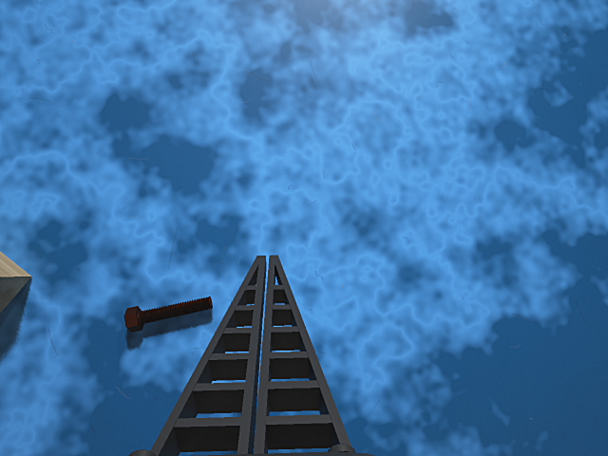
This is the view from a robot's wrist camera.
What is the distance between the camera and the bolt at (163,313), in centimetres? I'd estimate 19.4 cm.
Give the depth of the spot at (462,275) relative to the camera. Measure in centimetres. 21.3 cm or so.
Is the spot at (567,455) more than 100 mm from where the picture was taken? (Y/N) Y
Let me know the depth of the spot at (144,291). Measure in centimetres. Somewhere near 20.2 cm.
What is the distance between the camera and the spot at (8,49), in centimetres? Somewhere near 20.9 cm.
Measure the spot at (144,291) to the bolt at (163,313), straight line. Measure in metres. 0.016 m or so.
